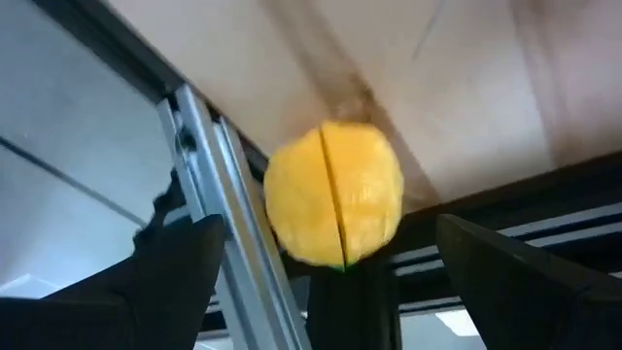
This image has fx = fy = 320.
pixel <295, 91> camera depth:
11.0 centimetres
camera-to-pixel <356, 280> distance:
15.3 centimetres
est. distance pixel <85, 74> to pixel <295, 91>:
7.9 centimetres
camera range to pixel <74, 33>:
10.1 centimetres
